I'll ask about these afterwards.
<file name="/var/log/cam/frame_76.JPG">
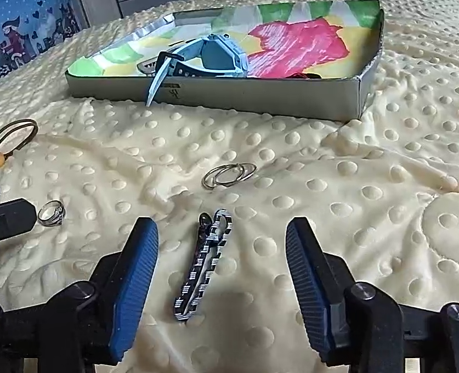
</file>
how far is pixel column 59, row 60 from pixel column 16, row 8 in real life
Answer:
63.9 centimeters
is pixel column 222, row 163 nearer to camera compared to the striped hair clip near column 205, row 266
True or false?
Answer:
false
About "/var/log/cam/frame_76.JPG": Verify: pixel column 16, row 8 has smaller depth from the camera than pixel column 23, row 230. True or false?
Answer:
false
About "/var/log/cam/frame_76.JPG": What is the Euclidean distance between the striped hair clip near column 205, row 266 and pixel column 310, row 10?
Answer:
39.6 centimeters
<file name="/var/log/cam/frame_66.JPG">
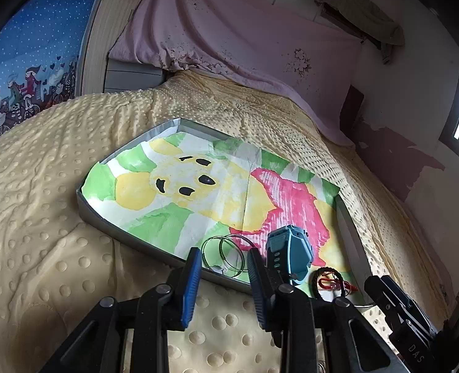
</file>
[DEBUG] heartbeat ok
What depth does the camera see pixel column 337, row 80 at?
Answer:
117.8 centimeters
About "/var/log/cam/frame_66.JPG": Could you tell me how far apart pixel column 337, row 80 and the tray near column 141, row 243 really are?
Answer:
168.1 centimeters
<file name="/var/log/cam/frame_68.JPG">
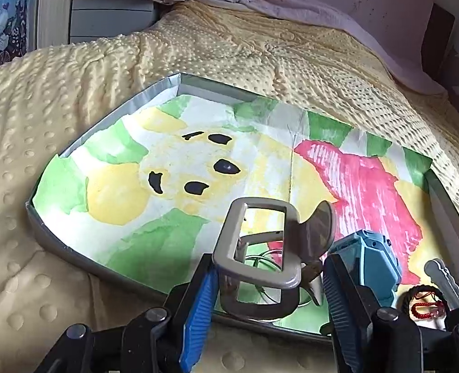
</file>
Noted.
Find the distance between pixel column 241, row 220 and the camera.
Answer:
13.9 centimeters
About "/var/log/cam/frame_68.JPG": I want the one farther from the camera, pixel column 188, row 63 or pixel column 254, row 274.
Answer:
pixel column 188, row 63
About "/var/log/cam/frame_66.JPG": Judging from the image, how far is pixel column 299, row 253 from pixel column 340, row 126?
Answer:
159.2 centimeters
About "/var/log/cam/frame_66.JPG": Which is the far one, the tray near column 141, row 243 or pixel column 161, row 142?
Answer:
pixel column 161, row 142
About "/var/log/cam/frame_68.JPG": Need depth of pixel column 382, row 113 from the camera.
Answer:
48.1 centimeters
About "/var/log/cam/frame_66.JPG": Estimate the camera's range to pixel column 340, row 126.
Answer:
135.3 centimeters
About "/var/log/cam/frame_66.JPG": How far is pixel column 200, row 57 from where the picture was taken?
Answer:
94.9 centimeters
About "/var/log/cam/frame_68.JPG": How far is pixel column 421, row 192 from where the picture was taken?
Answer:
28.7 centimeters
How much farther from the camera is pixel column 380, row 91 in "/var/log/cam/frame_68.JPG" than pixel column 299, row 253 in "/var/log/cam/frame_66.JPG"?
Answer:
46.7 centimeters
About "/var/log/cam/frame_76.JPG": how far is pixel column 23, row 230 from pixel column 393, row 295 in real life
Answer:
18.4 centimeters
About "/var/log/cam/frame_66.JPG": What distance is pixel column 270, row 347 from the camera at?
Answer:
11.3 centimeters
